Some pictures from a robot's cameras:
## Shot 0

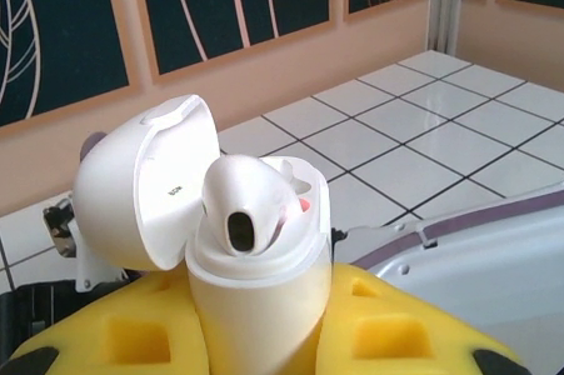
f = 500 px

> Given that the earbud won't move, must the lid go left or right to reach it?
Right
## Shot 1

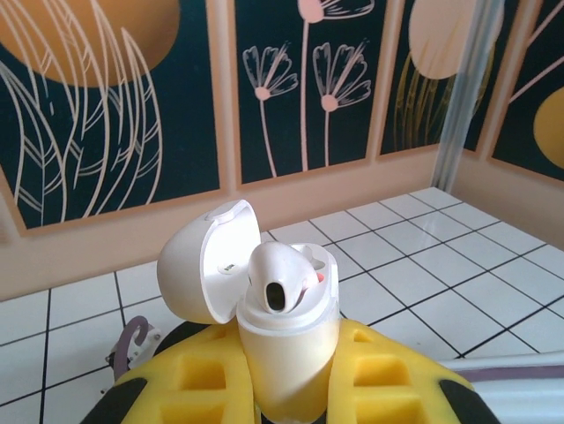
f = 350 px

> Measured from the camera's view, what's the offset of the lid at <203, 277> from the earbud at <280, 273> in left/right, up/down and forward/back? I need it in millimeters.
Left by 16 mm, down by 1 mm, forward by 2 mm
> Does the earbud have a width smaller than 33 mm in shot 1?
Yes
